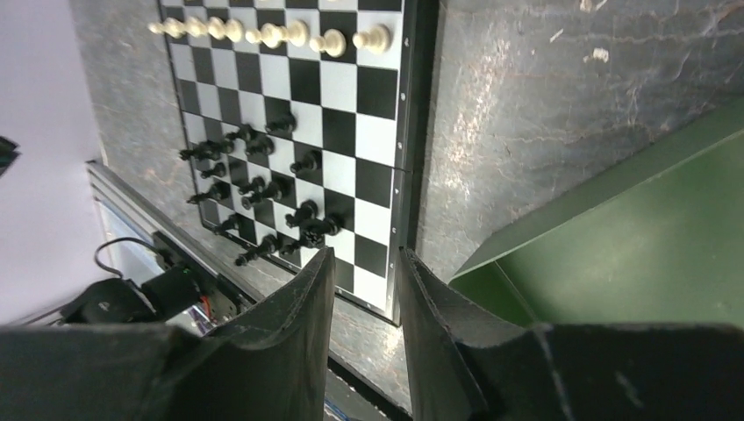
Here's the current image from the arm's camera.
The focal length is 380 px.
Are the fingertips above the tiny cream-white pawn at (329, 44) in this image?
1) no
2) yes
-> 1) no
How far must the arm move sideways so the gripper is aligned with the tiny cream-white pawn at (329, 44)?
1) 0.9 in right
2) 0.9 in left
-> 2) 0.9 in left
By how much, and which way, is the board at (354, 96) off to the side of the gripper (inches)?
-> 0.3 in left
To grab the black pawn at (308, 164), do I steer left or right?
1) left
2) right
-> 1) left
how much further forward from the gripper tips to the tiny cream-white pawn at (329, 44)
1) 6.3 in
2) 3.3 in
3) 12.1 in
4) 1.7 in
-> 1) 6.3 in
